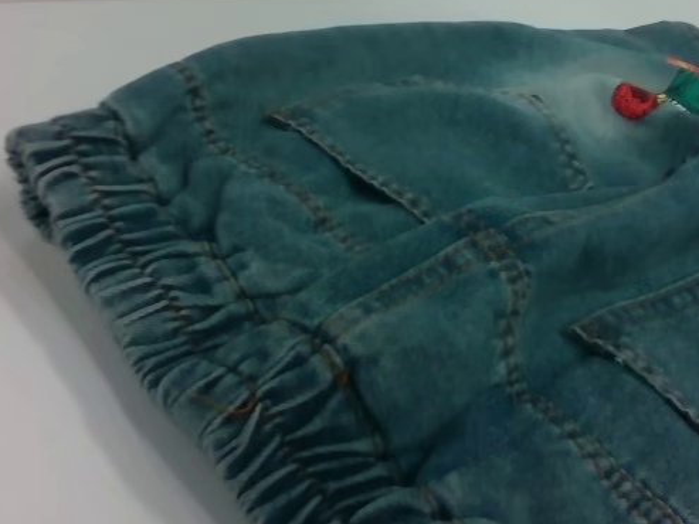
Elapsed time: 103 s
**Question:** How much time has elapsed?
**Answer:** The elapsed time is 103 s.

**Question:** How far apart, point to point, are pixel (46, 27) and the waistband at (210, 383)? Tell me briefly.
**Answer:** About 25cm.

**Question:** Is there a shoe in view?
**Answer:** No, there is no shoe in view.

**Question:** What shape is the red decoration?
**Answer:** Small and roughly round

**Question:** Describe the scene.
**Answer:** A blue-green denim garment with a gathered elastic edge lies on a pale, plain surface. It has stitched seams and patch pockets. A small red and green decoration is visible near the upper right.

